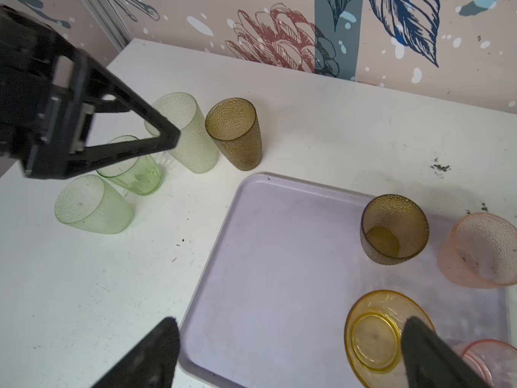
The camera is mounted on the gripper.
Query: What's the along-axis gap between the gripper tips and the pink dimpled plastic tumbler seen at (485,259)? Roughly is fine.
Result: Around 18 cm.
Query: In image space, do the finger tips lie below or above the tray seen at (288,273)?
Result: Below.
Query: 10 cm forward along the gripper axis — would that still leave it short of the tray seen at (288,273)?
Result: Yes.
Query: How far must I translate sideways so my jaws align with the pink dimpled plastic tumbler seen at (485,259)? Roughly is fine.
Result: 25 cm right.
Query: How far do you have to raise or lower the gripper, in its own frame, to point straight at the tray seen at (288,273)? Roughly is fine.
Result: 18 cm down.
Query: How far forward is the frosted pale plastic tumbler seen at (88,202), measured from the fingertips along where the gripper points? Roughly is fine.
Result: Around 29 cm.
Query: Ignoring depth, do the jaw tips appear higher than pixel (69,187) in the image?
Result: No.
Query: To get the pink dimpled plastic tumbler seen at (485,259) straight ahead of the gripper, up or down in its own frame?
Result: Down.
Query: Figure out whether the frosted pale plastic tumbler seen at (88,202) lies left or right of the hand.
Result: Left.
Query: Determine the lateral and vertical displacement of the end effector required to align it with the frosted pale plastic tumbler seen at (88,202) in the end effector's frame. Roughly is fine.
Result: 32 cm left and 12 cm down.
